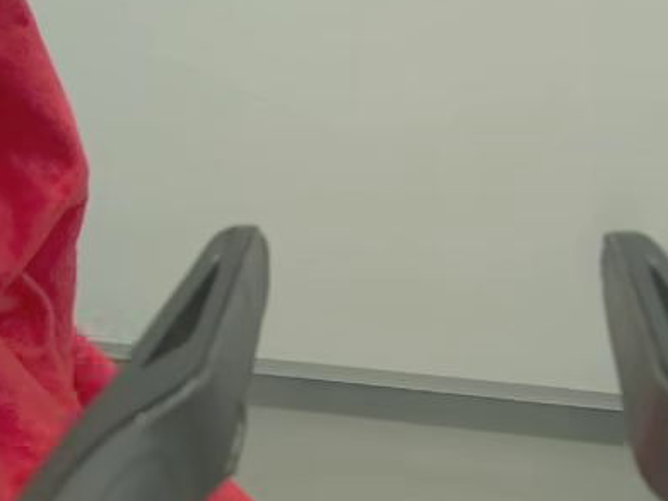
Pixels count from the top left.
what depth is pixel (477,170) at
In m, please.
0.740
Pixel (520,194) — depth, in m?
0.740
Please give distance of pixel (520,194) from pixel (477,170). In m, please.
0.044
So how far is pixel (554,286) from pixel (231,65), in m?
0.360
Need depth of pixel (467,457) from the camera. In m, please.
0.855
In this image, is pixel (373,305) over 2 m away from the camera? Reply YES or NO.
NO
